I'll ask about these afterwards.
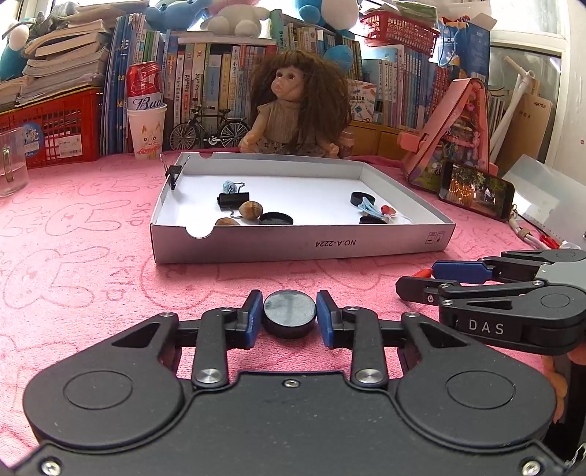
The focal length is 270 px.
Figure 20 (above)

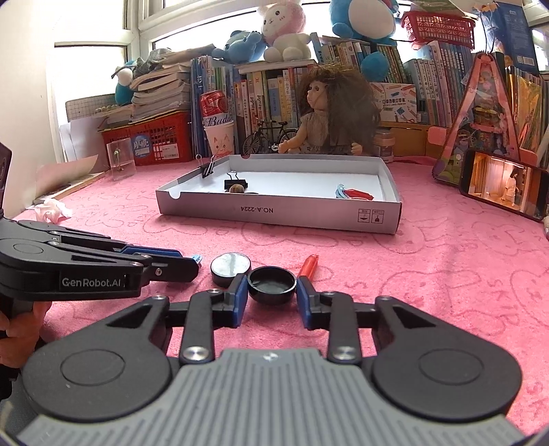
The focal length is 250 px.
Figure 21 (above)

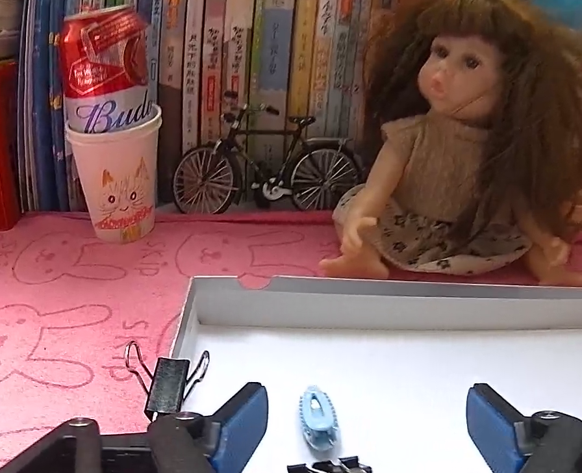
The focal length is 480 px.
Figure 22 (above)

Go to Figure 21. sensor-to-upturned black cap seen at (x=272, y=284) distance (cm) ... 16
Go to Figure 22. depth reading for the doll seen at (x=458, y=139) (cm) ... 34
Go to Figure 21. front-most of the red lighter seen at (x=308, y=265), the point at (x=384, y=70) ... red lighter seen at (x=308, y=265)
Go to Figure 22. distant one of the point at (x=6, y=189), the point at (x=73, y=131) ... point at (x=6, y=189)
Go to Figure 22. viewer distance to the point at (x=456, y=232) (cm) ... 36
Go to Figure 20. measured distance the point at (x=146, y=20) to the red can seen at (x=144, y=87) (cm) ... 22
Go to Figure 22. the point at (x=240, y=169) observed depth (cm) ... 43
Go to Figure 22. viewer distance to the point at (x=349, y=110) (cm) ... 44
